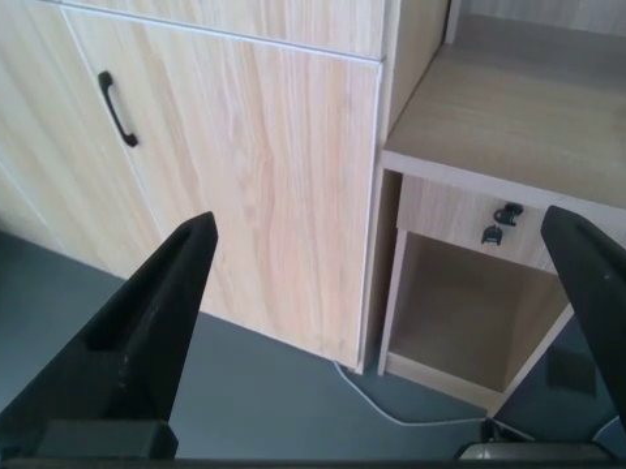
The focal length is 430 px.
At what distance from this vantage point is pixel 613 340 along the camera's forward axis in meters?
0.093

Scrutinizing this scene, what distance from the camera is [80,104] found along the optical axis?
0.718 metres

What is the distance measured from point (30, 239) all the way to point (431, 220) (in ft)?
3.717

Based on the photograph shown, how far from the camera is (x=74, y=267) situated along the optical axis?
1313 millimetres

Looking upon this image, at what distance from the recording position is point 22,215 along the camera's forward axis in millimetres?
1128

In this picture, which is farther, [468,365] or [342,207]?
[468,365]

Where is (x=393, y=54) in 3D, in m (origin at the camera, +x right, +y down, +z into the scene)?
(0.088, -0.193, 0.464)

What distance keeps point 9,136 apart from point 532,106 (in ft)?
3.096

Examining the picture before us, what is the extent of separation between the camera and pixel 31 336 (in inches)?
46.32

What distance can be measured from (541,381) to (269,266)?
709 mm

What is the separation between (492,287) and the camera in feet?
3.369

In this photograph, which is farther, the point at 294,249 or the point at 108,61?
the point at 294,249

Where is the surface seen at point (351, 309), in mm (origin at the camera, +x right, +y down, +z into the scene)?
(75, 145, 806)

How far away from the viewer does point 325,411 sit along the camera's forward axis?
0.993 metres

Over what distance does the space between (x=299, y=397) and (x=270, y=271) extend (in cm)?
37.3

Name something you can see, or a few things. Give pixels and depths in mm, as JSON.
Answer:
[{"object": "drawer lock", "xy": [505, 219], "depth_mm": 520}]

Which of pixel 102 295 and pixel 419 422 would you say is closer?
pixel 419 422

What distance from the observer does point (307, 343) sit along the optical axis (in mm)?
978
